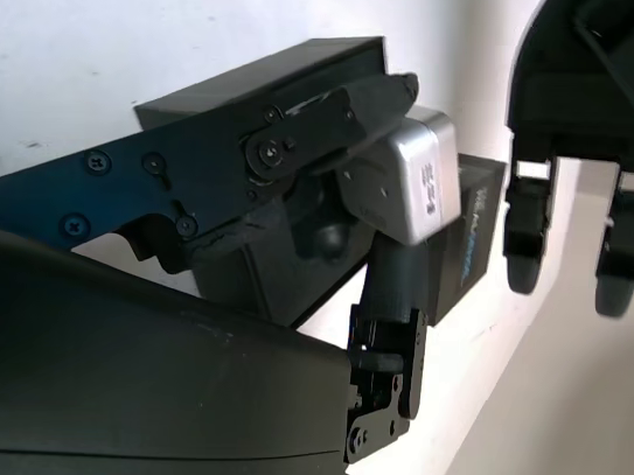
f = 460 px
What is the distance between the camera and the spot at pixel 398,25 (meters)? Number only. 0.225
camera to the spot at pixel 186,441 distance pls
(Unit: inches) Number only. 2.6
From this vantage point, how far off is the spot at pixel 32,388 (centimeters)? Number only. 5.0
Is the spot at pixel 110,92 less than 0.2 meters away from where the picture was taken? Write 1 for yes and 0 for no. 1
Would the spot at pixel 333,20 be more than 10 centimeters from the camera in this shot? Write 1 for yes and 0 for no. 1
